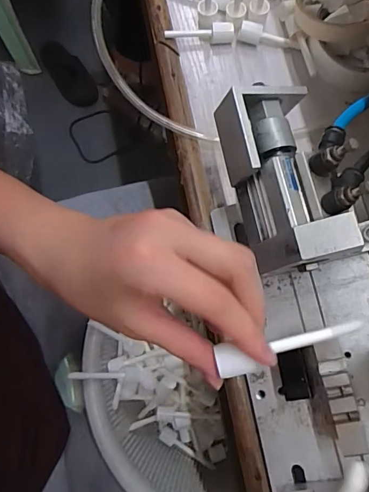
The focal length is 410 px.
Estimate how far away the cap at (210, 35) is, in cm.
39.3
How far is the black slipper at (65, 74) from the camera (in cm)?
117.2
